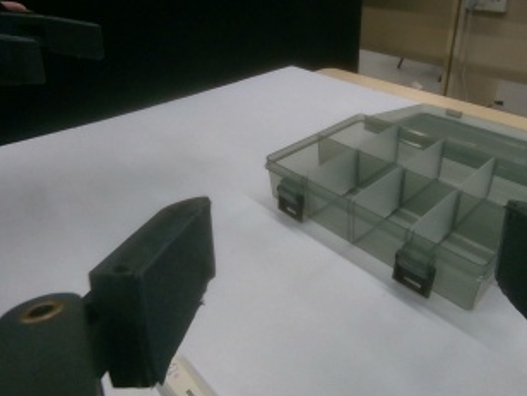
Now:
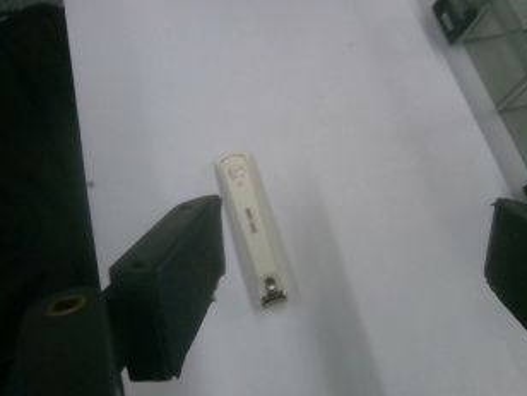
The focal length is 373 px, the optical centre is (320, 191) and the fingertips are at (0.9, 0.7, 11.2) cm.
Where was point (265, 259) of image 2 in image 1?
out of view
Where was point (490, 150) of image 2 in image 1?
[359, 268]
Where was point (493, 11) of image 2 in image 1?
[312, 192]
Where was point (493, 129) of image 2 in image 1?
[355, 255]
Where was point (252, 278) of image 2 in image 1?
out of view
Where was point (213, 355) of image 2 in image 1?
out of view
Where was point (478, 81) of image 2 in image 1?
[330, 233]
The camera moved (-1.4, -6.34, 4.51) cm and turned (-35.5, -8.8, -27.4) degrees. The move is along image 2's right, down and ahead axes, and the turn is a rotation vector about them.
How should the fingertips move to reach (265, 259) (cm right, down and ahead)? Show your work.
In image 1: out of view, so can't triangulate
Estimated depth: about 15.3 cm
Right of the camera = (x - centre x) * depth / focal length = (265 - 320) * 15.3 / 373 = -2.3 cm
Down from the camera = (y - centre y) * depth / focal length = (259 - 191) * 15.3 / 373 = 2.8 cm
From the fingertips = (right, down, depth) - fingertips = (-2.3, 2.8, 15.3) - (0.9, 0.7, 11.2) = (-3.2, 2.1, 4.1) cm
Between the fingers? no
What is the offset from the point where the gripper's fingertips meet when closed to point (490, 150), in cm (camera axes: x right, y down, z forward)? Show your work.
In image 1: (359, 268)
Lens distortion: small
Corrected for the turn = (359, 268) rotated by (35.5, 8.8, 27.4) degrees = (437, 60)
Parallax in y = 60 - 150 = -90 px
Pixels from centre = 60 - 191 = -131 px
Depth = (focal length * move down - pixels from centre * move ahead) / parallax = (373 * (-6.34) - (-131) * 4.51) / (-90) = (-2364.82 - (-590.81)) / (-90) = -1774.01 / (-90) = 19.7 cm
Right of the camera = (x - centre x) * depth / focal length = (490 - 320) * 19.7 / 373 = 9.0 cm
Down from the camera = (y - centre y) * depth / focal length = (150 - 191) * 19.7 / 373 = -2.2 cm
From the fingertips = (right, down, depth) - fingertips = (9.0, -2.2, 19.7) - (0.9, 0.7, 11.2) = (8.1, -2.9, 8.5) cm
Between the fingers? no
